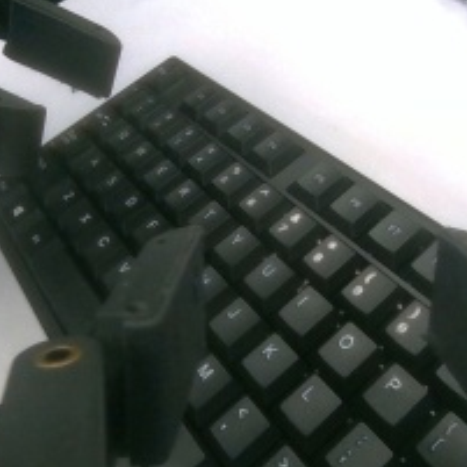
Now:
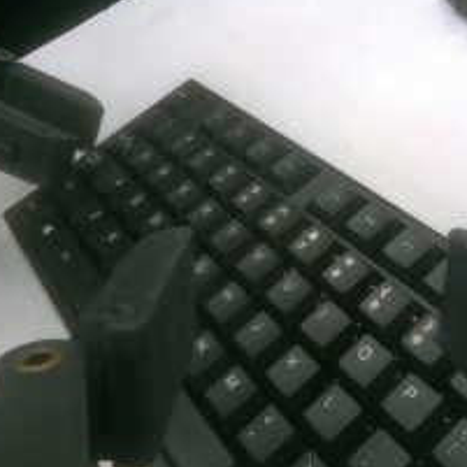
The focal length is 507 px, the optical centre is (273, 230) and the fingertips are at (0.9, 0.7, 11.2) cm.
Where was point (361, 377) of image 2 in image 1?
[342, 367]
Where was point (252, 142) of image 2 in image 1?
[234, 121]
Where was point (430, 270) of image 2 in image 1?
[418, 255]
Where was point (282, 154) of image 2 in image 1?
[265, 133]
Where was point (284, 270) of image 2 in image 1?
[264, 254]
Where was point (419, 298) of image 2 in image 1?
[405, 284]
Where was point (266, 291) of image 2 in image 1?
[243, 276]
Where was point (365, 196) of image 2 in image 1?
[351, 177]
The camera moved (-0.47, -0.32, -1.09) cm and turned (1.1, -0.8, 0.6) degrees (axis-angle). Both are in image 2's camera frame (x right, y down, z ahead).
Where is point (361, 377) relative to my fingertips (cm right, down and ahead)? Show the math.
In image 1: (342, 367)
Lens distortion: small
Without the rotation = (342, 367) rotated by (-1.1, 0.8, -0.6) degrees = (351, 377)
Parallax in x = 351 − 361 = -10 px
Pixels from centre = 351 − 273 = 78 px
Depth = (focal length × move right − pixels from centre × move ahead) ÷ parallax = (507 × (-0.47) − 78 × (-1.09)) ÷ (-10) = (-238.29 − (-85.02)) ÷ (-10) = -153.27 ÷ (-10) = 15.3 cm
Right of the camera = (x − centre x) × depth ÷ focal length = (361 − 273) × 15.3 ÷ 507 = 2.7 cm
Down from the camera = (y − centre y) × depth ÷ focal length = (377 − 230) × 15.3 ÷ 507 = 4.4 cm
Offset = (right, down, depth) − fingertips = (2.7, 4.4, 15.3) − (0.9, 0.7, 11.2) = (1.8, 3.7, 4.1) cm
Is that point where the fingertips would close? no
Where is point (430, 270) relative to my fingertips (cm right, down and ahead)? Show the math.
In image 1: (418, 255)
Lens distortion: small
Without the rotation = (418, 255) rotated by (-1.1, 0.8, -0.6) degrees = (426, 263)
Parallax in y = 263 − 270 = -7 px, too small to triangulate
Depth ≈ 17.5 cm
Right of the camera = (x − centre x) × depth ÷ focal length = (430 − 273) × 17.5 ÷ 507 = 5.4 cm
Down from the camera = (y − centre y) × depth ÷ focal length = (270 − 230) × 17.5 ÷ 507 = 1.4 cm
Offset = (right, down, depth) − fingertips = (5.4, 1.4, 17.5) − (0.9, 0.7, 11.2) = (4.5, 0.7, 6.3) cm
Is that point where the fingertips would close? no
